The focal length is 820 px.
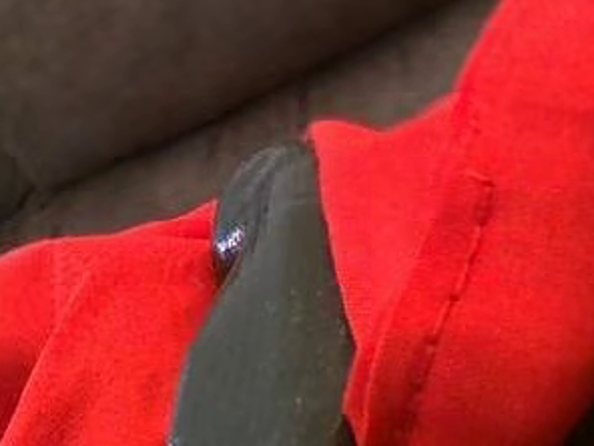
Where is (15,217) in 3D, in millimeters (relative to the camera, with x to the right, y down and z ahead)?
(-236, -5, 695)

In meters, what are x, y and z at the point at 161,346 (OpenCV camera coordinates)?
(-0.015, 0.013, 0.091)

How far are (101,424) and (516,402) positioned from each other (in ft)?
0.155

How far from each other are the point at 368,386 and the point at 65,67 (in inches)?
23.62

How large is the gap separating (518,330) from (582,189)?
0.010m

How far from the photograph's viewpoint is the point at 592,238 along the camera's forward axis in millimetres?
55

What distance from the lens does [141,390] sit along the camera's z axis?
3.46 inches

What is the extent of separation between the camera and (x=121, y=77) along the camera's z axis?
61.3 cm

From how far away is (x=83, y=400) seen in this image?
88 millimetres

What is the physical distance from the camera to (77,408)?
0.288ft

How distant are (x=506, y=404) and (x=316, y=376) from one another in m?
0.013

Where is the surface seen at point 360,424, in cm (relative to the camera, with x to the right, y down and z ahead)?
(0.4, 1.3, 5.7)

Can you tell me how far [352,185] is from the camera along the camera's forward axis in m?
0.075

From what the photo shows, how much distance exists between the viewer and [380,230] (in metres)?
0.067

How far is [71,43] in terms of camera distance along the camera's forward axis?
1.988 ft

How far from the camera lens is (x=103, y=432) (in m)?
0.086
